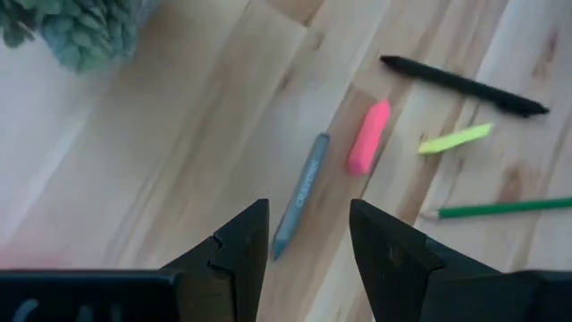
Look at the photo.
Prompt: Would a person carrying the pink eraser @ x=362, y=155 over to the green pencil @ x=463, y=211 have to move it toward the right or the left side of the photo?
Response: right

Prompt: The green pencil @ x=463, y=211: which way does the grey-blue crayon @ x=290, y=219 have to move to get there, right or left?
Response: right

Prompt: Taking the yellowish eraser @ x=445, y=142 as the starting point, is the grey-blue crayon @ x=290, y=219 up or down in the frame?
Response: down

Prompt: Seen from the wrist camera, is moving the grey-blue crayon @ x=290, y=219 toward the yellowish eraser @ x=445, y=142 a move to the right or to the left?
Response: right

